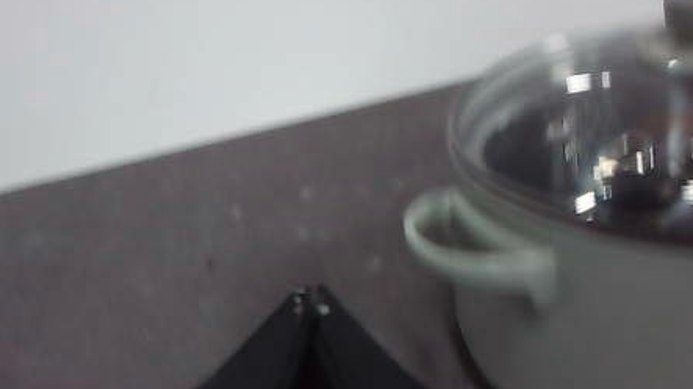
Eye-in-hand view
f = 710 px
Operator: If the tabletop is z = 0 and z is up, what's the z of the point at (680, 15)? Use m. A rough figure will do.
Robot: 0.18
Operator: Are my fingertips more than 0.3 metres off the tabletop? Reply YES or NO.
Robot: NO
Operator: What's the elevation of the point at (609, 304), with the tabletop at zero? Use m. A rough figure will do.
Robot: 0.11
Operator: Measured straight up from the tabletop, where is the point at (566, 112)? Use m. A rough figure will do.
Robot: 0.12
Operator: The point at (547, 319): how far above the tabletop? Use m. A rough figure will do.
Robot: 0.09
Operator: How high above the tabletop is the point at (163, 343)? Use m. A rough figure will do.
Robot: 0.00
